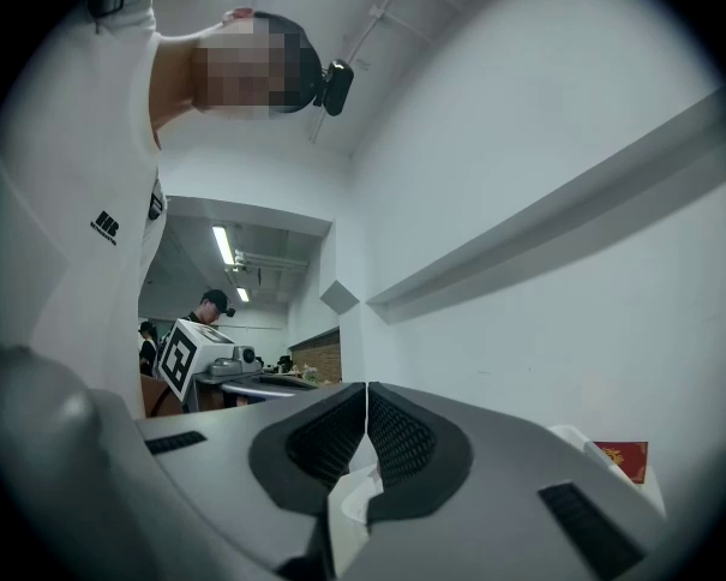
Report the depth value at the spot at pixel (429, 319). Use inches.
roughly 33.6 in

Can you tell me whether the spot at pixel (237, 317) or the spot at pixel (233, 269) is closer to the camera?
the spot at pixel (233, 269)

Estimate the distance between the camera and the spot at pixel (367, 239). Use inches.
roughly 46.6 in

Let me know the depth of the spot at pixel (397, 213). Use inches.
roughly 36.0 in

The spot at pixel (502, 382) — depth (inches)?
roughly 19.7 in

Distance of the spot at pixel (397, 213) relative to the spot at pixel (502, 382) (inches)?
roughly 35.6 in

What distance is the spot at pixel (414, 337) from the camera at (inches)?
roughly 36.4 in

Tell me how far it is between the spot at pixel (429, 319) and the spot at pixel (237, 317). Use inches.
roughly 206.8 in

